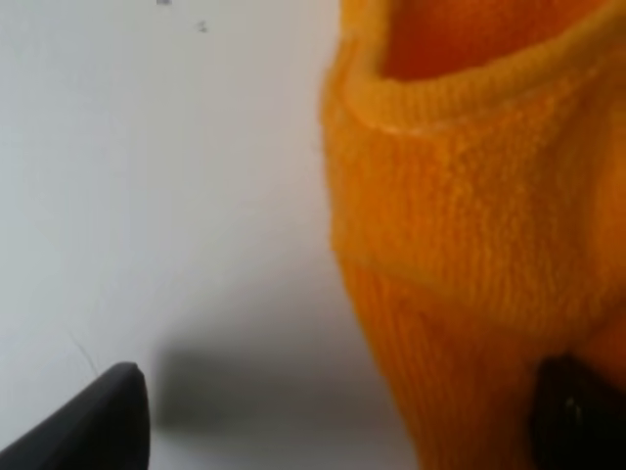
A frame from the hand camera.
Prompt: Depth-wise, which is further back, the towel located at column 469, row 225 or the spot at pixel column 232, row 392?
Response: the spot at pixel column 232, row 392

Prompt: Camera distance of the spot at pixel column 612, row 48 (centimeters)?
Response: 9.8 cm

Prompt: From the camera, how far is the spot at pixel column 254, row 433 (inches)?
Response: 5.0 in

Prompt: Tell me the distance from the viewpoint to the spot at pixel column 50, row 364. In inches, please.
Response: 4.9 in

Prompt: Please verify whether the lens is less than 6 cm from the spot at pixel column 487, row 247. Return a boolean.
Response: false

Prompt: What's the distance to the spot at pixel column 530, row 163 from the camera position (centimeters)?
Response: 9.9 cm

